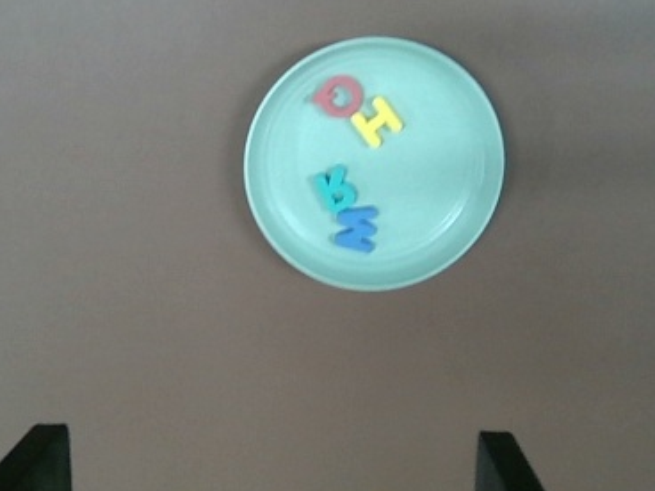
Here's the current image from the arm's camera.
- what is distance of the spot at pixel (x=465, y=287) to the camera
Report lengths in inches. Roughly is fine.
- 23 in
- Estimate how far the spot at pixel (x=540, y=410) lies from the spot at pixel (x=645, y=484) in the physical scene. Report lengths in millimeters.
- 140 mm
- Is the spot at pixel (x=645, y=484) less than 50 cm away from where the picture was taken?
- no
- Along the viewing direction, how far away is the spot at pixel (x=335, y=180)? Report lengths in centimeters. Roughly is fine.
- 55 cm
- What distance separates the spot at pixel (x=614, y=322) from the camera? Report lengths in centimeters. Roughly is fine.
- 61 cm
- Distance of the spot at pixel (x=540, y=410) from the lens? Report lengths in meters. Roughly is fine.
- 0.64 m
